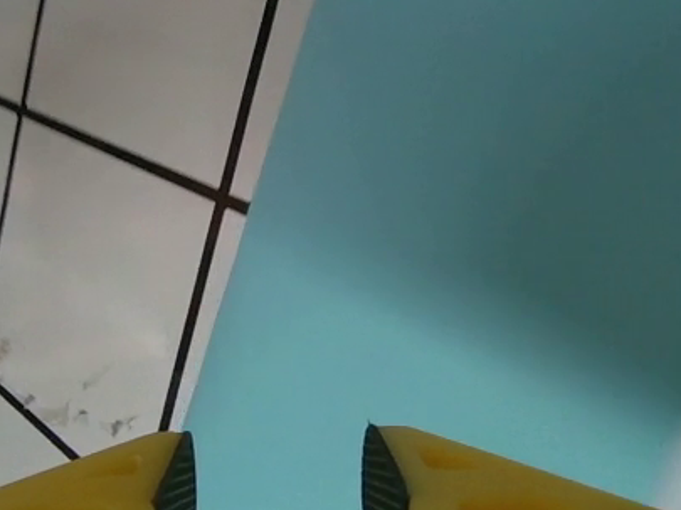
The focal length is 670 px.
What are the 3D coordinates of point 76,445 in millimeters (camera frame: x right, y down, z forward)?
(-86, 62, 211)

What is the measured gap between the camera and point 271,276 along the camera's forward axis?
166mm

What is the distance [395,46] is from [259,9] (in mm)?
41

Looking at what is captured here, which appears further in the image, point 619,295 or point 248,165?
point 248,165

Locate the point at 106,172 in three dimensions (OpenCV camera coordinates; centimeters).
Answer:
(-7.2, -2.5, 19.7)

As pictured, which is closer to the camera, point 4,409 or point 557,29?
point 557,29

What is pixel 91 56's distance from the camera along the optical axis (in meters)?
0.199

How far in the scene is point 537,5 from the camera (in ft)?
0.423

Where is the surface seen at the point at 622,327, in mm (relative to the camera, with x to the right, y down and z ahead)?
(50, 13, 125)

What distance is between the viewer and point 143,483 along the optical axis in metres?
0.073

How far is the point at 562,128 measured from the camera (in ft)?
0.421

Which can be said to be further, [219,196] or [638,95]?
[219,196]

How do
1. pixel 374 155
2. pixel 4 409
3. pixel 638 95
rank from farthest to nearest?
pixel 4 409, pixel 374 155, pixel 638 95

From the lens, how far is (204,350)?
0.588 ft

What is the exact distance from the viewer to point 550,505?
0.237 feet

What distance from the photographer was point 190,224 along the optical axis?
180 millimetres

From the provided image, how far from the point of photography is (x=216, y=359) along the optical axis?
0.177 metres

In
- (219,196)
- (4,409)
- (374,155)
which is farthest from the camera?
(4,409)

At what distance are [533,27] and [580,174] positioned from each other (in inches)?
1.16

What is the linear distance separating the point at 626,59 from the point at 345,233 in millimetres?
66

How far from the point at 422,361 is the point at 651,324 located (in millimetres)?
45

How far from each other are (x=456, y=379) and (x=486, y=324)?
1.4 centimetres
